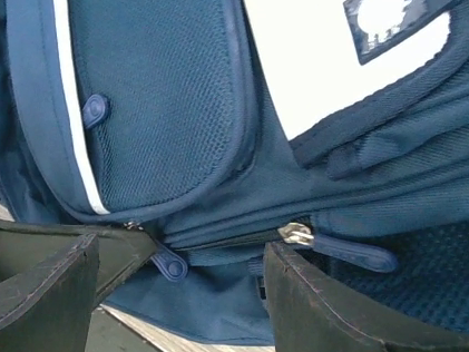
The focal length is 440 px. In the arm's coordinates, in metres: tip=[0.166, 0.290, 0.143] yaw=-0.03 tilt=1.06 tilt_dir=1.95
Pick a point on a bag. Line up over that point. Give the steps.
Bag: pixel (222, 93)
Spot straight below the gripper: (245, 244)
Gap right in the picture ≈ 0.002 m
Gap up in the picture ≈ 0.060 m
Picture right, in the arm's axes = (cos(yaw), sin(yaw)) = (cos(-0.03), sin(-0.03)) = (1.000, -0.030)
Picture up, in the arm's axes = (-sin(yaw), cos(yaw)) = (0.030, 1.000)
Move = gap right × picture right + gap up × picture up = 0.002 × (1.000, -0.030) + 0.060 × (0.030, 1.000) = (0.004, 0.060) m
Goal = tip + move = (0.166, 0.290) + (0.004, 0.060) = (0.170, 0.350) m
Distance to move = √(0.004² + 0.060²) = 0.060 m
Lined up to begin with (within 0.02 m)? 0.060 ≥ 0.02, so no
